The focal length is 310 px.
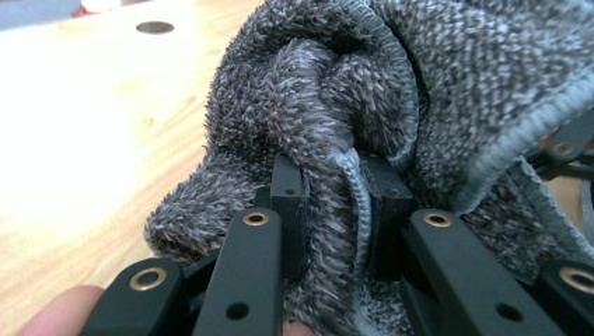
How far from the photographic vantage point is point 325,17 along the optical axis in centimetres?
9.6

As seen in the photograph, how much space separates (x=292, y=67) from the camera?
9.8 cm

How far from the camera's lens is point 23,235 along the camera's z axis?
18.1cm

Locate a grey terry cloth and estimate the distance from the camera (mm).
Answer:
[364, 126], 95 mm

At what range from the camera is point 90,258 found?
6.97 inches

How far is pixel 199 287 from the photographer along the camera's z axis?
0.235ft

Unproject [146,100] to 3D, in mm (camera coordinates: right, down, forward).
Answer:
(-145, -66, 293)

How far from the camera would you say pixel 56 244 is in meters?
0.180

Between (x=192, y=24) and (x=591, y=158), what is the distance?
1.503 feet

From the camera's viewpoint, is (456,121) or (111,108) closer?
(456,121)

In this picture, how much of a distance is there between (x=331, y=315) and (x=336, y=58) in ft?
0.267

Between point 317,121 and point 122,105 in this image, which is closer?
point 317,121

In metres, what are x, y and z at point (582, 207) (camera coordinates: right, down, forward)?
(0.242, 0.034, 0.256)

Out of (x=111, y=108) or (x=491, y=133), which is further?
(x=111, y=108)

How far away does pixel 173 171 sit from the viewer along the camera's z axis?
232mm

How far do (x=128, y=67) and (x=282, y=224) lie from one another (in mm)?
330

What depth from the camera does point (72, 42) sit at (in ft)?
1.153

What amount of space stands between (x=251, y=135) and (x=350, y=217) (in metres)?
0.053
